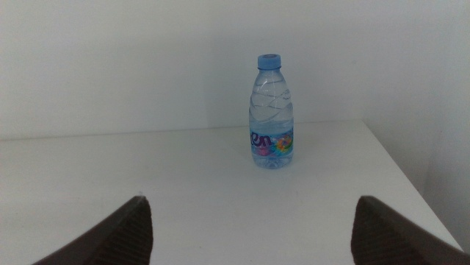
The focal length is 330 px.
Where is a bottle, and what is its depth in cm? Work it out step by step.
Pixel: (272, 117)
Endpoints: (271, 54), (271, 168)
Size in pixels = 168 − 54 = 114 px
True size ≈ 16.6 cm
Depth = focal length × true size ÷ size in pixels = 330 × 16.6 ÷ 114 = 48.1 cm
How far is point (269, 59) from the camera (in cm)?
45.6
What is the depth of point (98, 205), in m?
0.456
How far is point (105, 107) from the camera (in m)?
0.649
